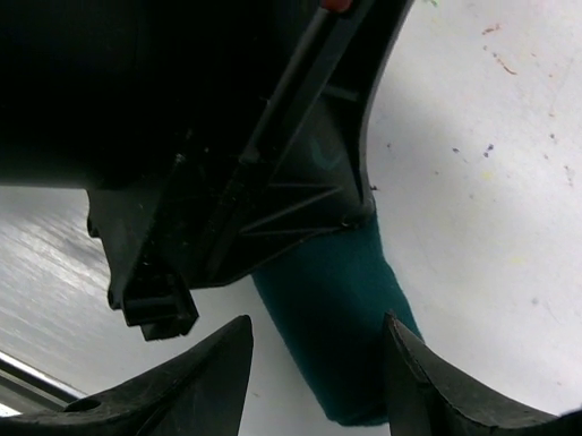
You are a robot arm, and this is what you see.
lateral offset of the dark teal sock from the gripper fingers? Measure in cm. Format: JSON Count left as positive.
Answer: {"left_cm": -0.5}
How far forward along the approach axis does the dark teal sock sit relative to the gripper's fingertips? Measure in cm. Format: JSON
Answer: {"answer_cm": 1.2}
